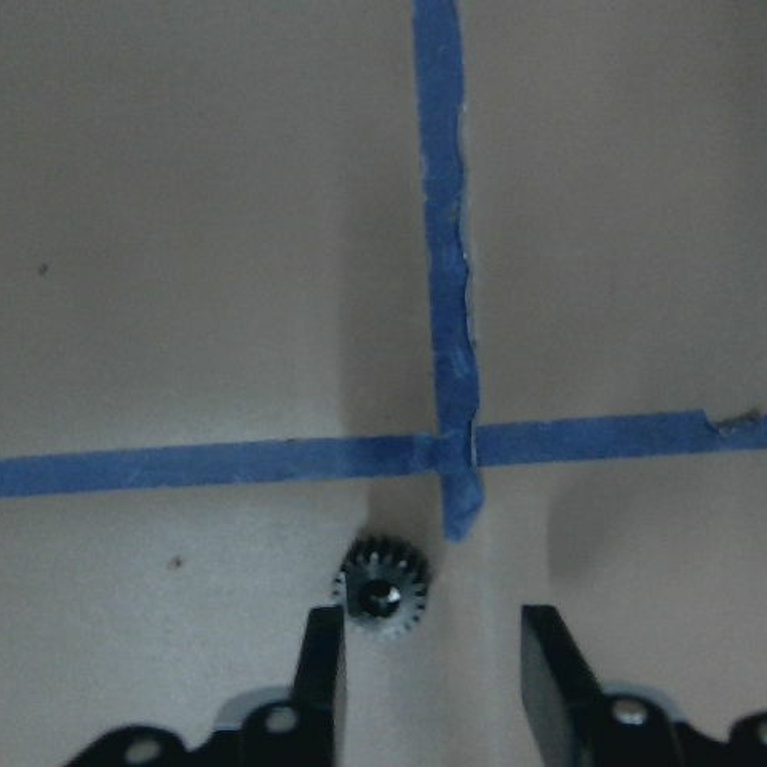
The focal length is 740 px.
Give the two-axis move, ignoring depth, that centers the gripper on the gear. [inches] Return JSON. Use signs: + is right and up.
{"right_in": -0.4, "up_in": 0.4}
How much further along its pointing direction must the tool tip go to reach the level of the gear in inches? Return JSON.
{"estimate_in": 0.6}
